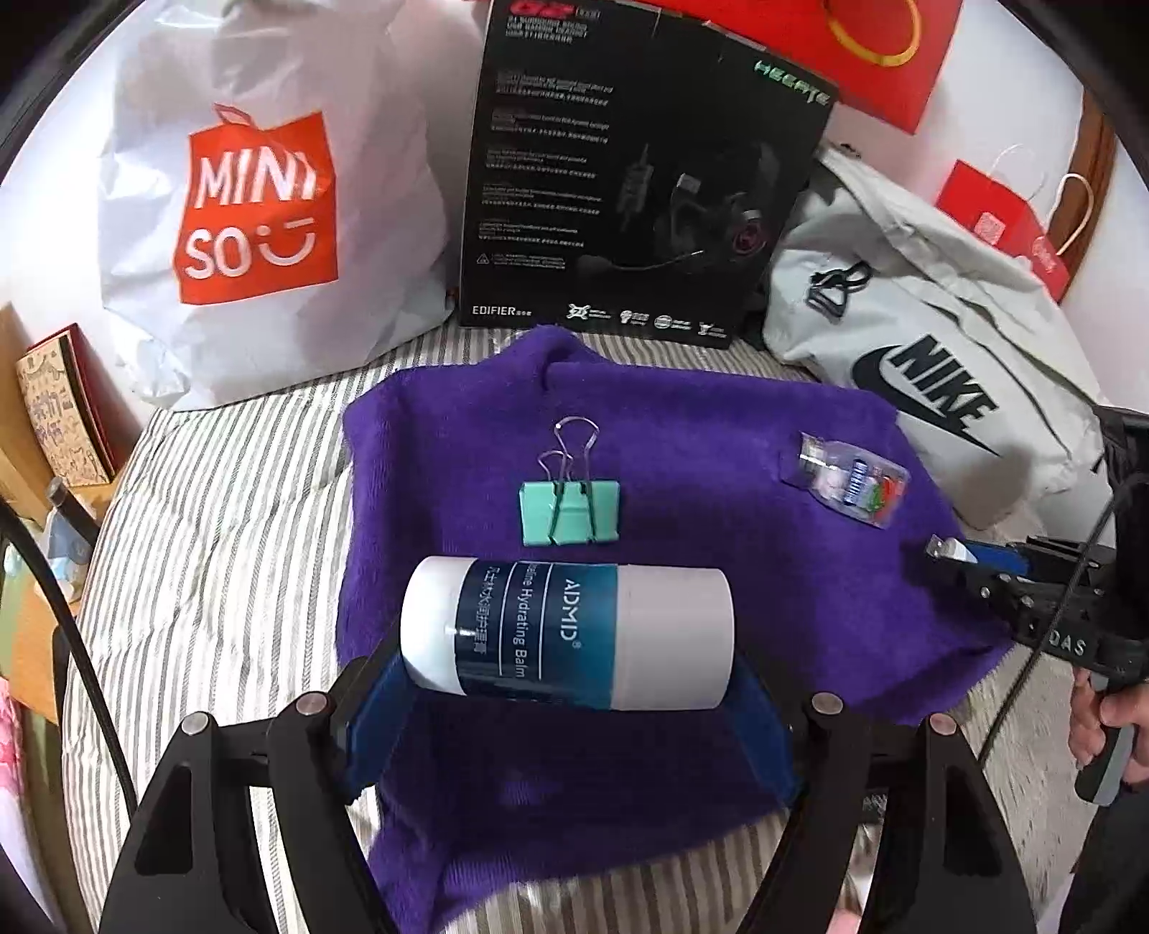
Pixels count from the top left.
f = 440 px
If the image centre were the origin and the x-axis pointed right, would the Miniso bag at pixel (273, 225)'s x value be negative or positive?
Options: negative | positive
negative
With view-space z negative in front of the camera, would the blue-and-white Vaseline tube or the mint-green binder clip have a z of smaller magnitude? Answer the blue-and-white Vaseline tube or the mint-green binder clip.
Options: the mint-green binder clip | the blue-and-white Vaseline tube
the blue-and-white Vaseline tube
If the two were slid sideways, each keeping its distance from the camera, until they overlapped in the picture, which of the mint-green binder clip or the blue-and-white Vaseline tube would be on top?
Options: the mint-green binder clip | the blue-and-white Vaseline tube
the blue-and-white Vaseline tube
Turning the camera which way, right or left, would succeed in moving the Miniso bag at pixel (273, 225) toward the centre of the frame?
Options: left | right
left
